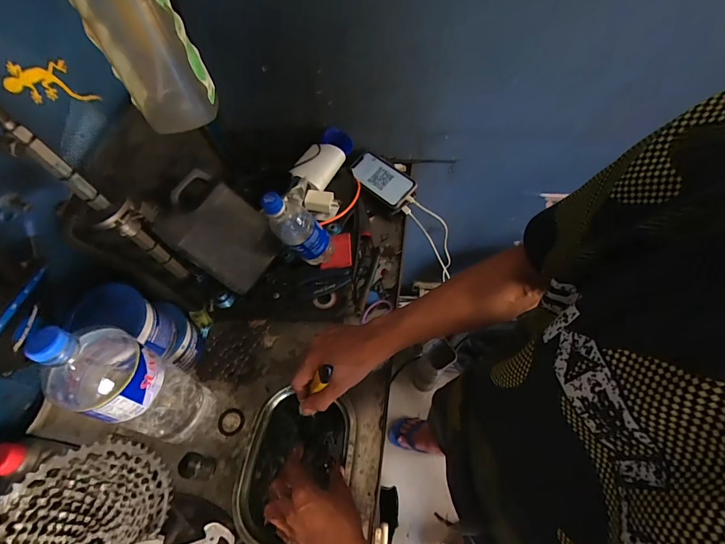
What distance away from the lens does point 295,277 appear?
65.8 cm

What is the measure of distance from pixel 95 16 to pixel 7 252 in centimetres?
25.4

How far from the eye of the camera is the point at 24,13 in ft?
1.282

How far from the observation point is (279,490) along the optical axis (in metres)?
0.450

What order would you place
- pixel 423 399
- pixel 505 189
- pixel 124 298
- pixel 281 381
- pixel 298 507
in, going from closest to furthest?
1. pixel 298 507
2. pixel 124 298
3. pixel 281 381
4. pixel 505 189
5. pixel 423 399

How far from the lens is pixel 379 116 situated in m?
0.722

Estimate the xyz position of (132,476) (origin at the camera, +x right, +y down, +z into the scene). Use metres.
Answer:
(-0.294, 0.261, 0.466)

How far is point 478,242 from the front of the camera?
1.025 metres

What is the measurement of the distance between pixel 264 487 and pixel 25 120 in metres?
0.546

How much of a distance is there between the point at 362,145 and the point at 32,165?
0.565m

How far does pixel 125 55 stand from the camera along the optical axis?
28.0cm

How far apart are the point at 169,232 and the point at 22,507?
35.6cm

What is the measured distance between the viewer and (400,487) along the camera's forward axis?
4.005 feet

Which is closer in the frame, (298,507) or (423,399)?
(298,507)

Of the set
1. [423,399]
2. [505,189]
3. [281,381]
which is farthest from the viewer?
[423,399]

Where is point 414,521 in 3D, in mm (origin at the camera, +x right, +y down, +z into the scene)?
(169, 810, 1182)

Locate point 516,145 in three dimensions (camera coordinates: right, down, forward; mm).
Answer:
(337, -278, 798)

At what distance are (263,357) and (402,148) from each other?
1.721ft

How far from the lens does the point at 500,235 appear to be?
3.295 ft

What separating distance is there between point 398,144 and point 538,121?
32.1cm

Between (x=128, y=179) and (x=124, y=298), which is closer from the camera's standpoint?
(x=124, y=298)

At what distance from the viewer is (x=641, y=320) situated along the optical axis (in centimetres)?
21.9

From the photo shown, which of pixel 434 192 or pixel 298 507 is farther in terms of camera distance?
pixel 434 192
